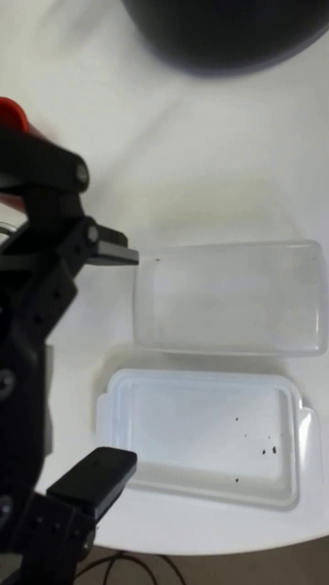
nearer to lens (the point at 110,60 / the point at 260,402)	point at 260,402
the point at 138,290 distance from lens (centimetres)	32.9
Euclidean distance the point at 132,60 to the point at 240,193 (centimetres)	20.6
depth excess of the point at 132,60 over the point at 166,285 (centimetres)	5.2
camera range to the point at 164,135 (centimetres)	34.6
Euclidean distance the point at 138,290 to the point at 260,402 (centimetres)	14.9
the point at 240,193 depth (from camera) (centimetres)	31.2
